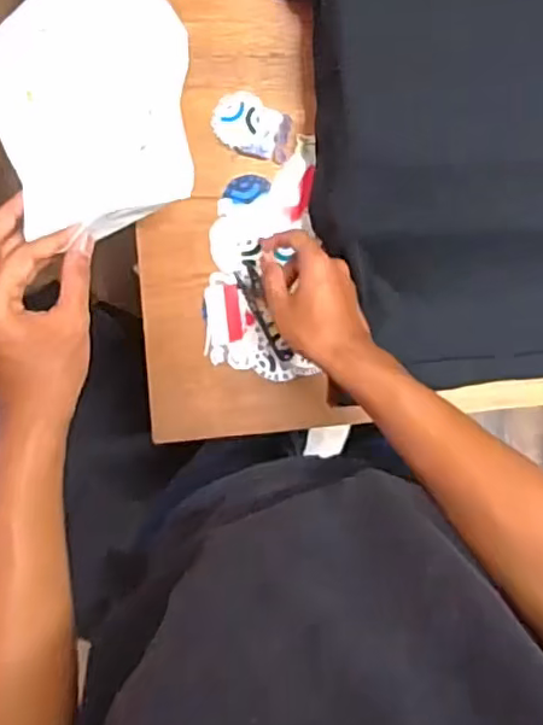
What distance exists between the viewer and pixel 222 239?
0.678 m

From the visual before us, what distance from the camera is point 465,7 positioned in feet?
1.854

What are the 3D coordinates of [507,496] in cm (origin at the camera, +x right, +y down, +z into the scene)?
(14.8, 8.1, 42.9)

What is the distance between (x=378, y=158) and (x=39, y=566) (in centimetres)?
42.4

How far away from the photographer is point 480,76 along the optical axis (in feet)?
1.947

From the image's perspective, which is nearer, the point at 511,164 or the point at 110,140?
the point at 110,140

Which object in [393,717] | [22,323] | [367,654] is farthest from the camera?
[22,323]

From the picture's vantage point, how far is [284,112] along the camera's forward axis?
0.651m

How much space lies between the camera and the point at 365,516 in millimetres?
459

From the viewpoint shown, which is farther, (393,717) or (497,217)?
(497,217)

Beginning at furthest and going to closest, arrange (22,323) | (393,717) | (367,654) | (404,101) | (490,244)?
(490,244) > (404,101) > (22,323) > (367,654) > (393,717)

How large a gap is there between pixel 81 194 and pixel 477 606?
0.380 meters

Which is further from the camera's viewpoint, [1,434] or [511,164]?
[511,164]

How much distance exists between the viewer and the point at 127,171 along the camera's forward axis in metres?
0.514

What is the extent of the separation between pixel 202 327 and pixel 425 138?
0.954 ft

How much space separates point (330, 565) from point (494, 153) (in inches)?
16.35

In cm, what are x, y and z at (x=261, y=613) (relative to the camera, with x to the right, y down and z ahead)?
(-0.4, 13.7, 40.5)

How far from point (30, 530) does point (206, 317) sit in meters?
0.278

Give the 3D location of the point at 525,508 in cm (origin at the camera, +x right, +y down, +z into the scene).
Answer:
(15.6, 8.7, 42.0)

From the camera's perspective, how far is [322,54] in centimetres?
58.3

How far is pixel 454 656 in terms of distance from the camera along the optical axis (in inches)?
13.80

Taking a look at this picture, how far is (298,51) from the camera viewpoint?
63.6 centimetres

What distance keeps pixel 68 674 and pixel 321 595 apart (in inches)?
7.03
